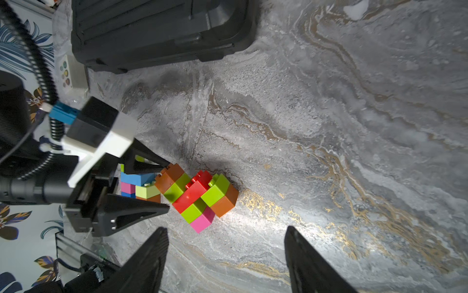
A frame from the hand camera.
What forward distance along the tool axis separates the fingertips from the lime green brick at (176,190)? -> 4.6 inches
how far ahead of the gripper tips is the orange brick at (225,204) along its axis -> 3.9 inches
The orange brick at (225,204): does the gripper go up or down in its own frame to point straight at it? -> Down
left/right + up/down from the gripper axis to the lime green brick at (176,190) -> Left by 2.9 inches; down by 2.9 inches
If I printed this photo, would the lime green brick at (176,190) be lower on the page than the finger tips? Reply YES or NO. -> NO
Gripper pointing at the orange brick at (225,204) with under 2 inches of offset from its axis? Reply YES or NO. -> NO
